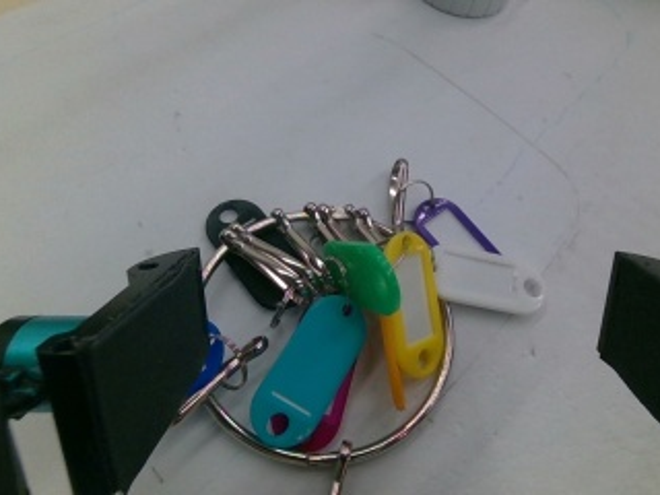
Of pixel <135, 300> and pixel <293, 128>, is the latter farther from the camera?
Answer: Yep.
Check whether the distance from the camera to pixel <135, 339> is below 40 mm.
Answer: Nope.
How far from pixel <609, 180> is pixel <139, 64>? I need it in mm.
Answer: Between pixel <139, 64> and pixel <609, 180>, the distance is 212 mm.
Depth reading at pixel <407, 388>? I need it in mm.
Answer: The depth at pixel <407, 388> is 142 mm.
